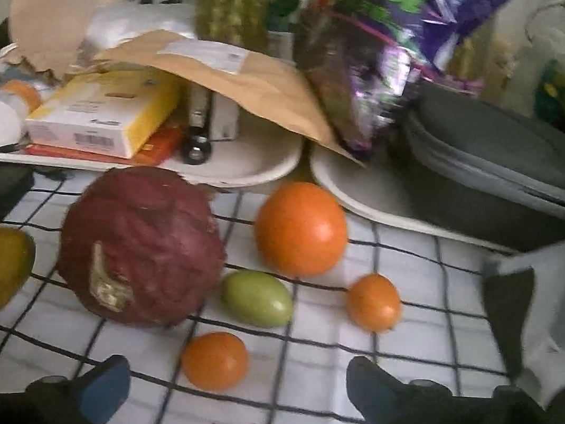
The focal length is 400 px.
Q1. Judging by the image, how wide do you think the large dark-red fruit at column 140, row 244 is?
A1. About 74 mm

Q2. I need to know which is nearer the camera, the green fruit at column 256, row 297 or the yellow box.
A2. The green fruit

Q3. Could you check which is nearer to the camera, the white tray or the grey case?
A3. The grey case

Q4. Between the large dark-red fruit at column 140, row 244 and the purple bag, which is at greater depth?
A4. The purple bag

